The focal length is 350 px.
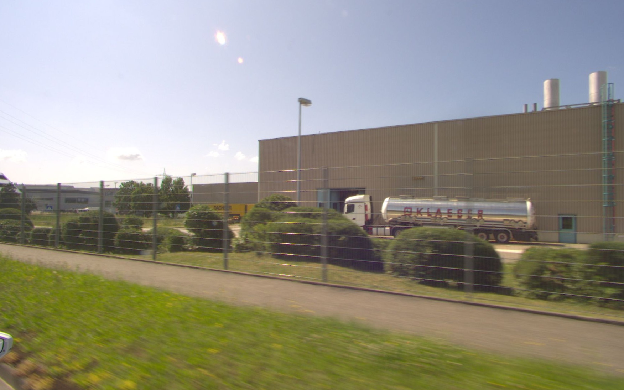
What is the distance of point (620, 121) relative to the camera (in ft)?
83.7

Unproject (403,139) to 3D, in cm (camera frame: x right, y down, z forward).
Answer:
(880, -509, 3339)

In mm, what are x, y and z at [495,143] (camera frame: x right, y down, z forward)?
(15719, -4264, 29470)

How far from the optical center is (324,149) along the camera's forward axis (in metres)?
37.5

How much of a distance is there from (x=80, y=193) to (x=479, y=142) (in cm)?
2927

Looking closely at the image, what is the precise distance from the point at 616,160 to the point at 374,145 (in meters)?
19.1

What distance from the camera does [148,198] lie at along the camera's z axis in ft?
30.7

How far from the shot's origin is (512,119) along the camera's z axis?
95.1ft

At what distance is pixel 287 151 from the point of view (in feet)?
131

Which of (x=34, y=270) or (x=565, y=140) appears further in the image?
(x=565, y=140)

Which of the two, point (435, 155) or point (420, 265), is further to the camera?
point (435, 155)

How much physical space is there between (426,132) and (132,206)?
92.3 ft

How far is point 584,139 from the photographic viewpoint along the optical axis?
26492mm

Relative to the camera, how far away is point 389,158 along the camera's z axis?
34.0 metres

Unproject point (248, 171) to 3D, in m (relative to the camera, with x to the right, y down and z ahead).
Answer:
(-1.34, -0.47, 7.48)

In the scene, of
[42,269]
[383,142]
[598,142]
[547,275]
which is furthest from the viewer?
[383,142]

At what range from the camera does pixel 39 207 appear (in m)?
12.5

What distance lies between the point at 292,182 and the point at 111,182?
29307mm

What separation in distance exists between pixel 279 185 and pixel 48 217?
2852 cm

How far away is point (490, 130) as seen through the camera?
97.6ft

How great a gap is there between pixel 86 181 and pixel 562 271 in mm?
12921

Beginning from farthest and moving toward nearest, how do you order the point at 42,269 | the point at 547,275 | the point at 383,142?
the point at 383,142 → the point at 547,275 → the point at 42,269

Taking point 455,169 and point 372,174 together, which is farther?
point 372,174
